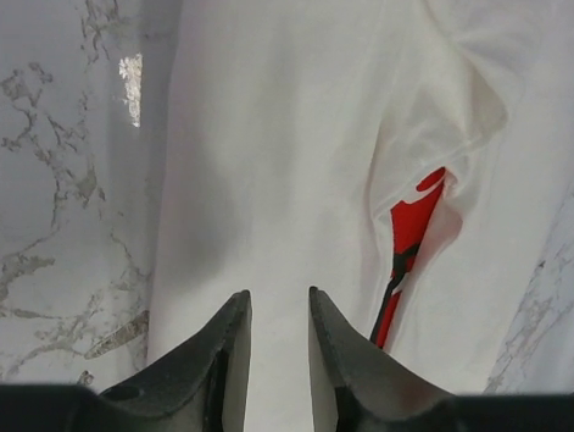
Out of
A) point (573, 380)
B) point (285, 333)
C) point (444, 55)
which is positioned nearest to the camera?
point (444, 55)

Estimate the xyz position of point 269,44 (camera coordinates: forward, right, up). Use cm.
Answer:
(15.0, -0.5, 5.3)

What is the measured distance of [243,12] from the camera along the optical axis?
0.144 m

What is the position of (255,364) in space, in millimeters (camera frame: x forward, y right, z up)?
(214, -14, -68)

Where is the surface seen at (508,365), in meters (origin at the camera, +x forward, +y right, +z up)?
(0.378, 0.179, -0.120)

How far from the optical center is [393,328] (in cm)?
25.3

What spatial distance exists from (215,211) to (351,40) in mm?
73

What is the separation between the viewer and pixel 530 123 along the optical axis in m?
0.249

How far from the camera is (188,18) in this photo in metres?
0.138

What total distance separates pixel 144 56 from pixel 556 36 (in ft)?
0.647

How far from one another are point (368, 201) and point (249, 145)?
0.058 meters

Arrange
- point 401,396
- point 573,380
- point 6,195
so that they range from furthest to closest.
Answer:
point 573,380, point 6,195, point 401,396

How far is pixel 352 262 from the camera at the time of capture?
0.724ft

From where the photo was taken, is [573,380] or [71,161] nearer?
[71,161]

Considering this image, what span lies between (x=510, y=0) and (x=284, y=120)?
95 millimetres

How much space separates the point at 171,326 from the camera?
0.179m

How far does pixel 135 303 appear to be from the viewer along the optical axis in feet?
0.550

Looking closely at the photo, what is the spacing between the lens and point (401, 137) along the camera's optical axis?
7.03 inches

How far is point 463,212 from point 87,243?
0.530ft

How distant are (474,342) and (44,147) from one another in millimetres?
294

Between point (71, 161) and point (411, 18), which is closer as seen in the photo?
point (71, 161)

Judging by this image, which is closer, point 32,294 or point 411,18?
point 32,294

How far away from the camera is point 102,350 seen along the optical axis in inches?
6.63
